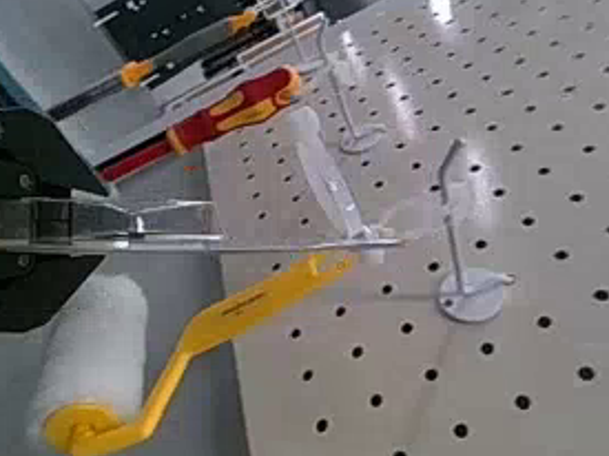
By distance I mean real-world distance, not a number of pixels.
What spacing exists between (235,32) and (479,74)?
23.0 cm

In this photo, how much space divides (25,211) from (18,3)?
4018mm

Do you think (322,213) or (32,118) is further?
(322,213)

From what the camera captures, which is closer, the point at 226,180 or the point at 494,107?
the point at 494,107

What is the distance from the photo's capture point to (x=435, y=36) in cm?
44.9

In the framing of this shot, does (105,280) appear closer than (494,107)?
Yes

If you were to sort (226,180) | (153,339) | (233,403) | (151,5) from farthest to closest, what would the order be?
(151,5), (226,180), (153,339), (233,403)

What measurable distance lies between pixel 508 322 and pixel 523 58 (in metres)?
0.237

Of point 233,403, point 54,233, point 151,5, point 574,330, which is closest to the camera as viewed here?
point 54,233

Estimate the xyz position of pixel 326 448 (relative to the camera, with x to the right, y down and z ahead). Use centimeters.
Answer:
(1.0, 10.3, 22.4)

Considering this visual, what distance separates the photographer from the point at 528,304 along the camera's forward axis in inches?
9.19

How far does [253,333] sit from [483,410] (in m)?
0.136

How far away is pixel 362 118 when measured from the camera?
1.322 feet

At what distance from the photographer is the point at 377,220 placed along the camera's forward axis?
313 millimetres

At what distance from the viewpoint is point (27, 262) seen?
0.113 metres

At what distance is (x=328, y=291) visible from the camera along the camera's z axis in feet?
0.945

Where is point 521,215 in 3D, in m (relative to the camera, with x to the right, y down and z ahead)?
(0.122, -0.007, 0.270)

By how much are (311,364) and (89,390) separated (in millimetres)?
116

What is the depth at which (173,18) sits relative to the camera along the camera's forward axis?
413.4 cm

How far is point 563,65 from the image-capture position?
1.134 ft

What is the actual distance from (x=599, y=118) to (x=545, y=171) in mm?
53

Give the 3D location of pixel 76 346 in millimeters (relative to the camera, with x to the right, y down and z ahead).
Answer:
(-94, 49, 196)

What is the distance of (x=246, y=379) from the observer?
0.268 m
